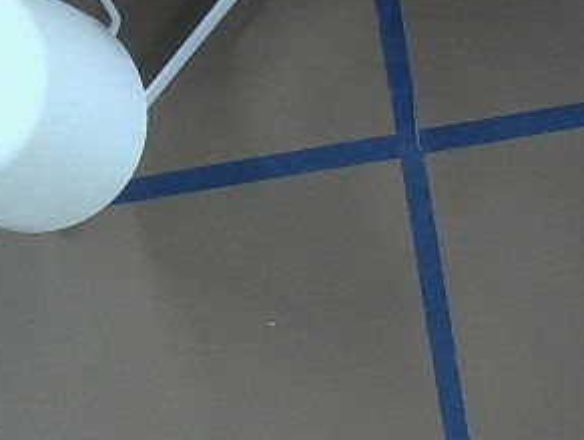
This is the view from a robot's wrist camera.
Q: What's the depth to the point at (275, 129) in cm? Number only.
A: 38.3
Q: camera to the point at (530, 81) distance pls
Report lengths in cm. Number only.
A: 37.9
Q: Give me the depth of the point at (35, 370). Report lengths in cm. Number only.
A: 38.5
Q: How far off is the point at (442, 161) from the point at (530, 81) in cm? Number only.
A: 4.8
